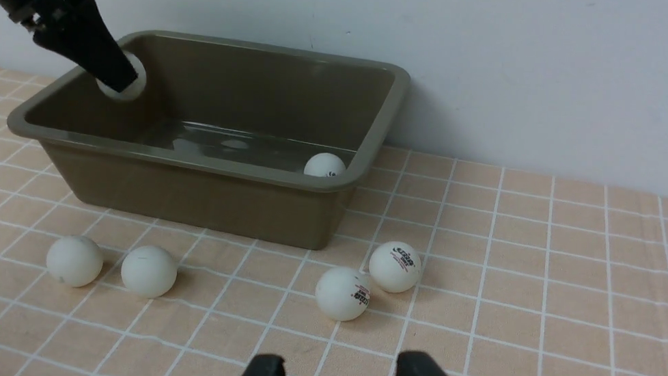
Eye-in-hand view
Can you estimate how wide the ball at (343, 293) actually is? Probably around 4.0cm.
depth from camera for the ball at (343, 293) Estimated at 44.3cm.
